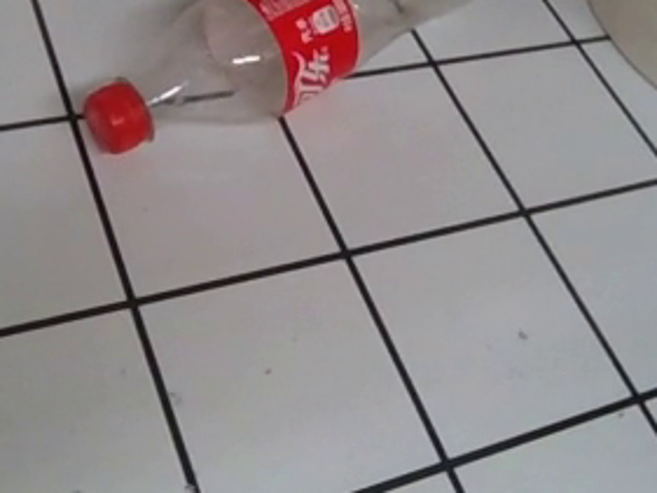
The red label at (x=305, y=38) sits 0.416m from the camera.
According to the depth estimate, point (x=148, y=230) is 0.399m from the camera.
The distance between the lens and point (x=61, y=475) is 0.335m.
